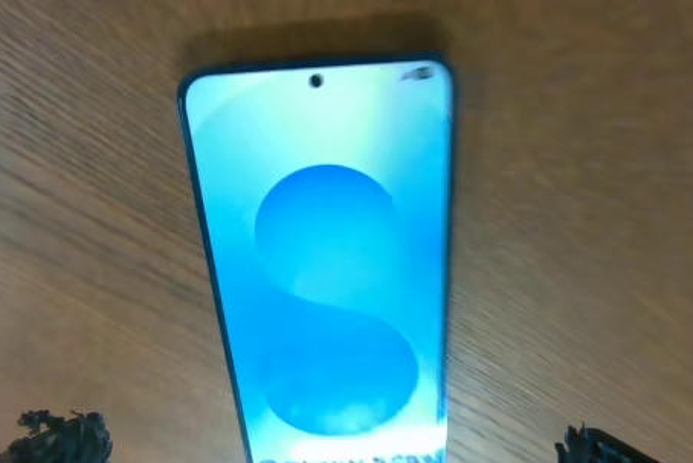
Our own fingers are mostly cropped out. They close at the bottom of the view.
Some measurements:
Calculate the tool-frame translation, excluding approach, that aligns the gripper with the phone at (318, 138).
Move the gripper 0.7 centimetres left and 4.5 centimetres up.

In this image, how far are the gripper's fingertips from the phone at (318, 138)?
The fingertips are 8.6 centimetres from the phone.

